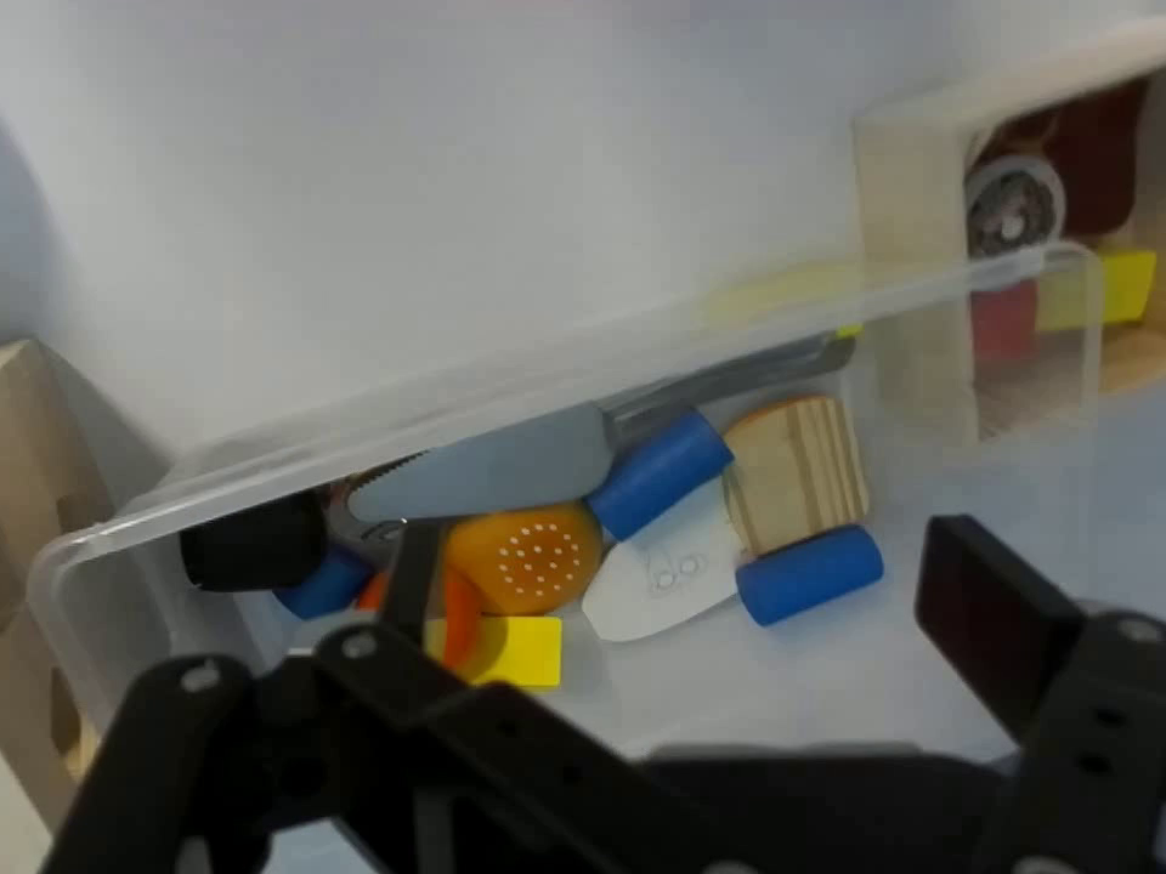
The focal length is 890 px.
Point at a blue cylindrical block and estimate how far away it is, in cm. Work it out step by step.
Position in the image: (820, 568)
Opposite edges: (742, 599), (875, 546)
Size in the image = √((875 − 742)² + (599 − 546)²) = 143 px
Real size ≈ 6.7 cm
Distance from the camera = focal length × real size ÷ size in the image = 890 × 6.7 ÷ 143 = 41.7 cm
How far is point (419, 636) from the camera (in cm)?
12.9
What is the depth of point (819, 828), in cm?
8.6
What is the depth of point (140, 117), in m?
0.31
